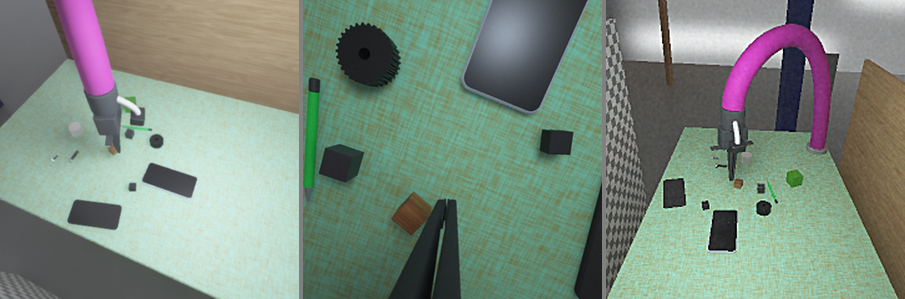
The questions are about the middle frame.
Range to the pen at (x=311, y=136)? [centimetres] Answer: About 20.1 centimetres.
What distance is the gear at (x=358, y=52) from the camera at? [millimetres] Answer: Roughly 173 millimetres from the viewpoint.
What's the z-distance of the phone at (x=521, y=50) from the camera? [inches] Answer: About 7.2 inches from the camera.
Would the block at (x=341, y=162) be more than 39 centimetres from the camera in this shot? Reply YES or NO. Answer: NO
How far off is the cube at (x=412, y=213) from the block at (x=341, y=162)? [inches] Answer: 3.0 inches or so.
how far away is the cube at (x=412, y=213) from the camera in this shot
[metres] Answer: About 0.194 metres.
